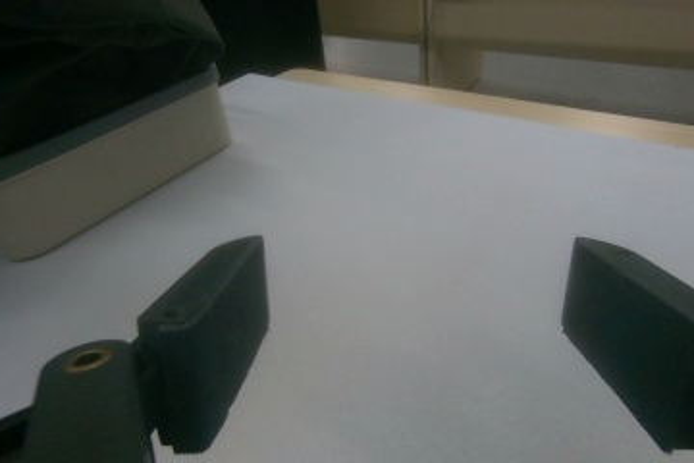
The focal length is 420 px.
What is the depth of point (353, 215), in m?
0.361
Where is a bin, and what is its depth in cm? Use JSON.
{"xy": [93, 174], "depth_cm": 35.4}
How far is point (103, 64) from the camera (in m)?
0.348
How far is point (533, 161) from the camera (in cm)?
40.4
